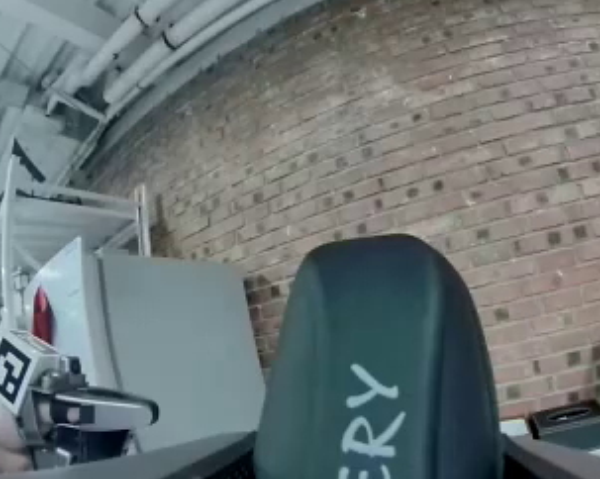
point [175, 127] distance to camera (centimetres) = 155.6
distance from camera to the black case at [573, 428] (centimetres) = 43.7
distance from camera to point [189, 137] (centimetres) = 147.5
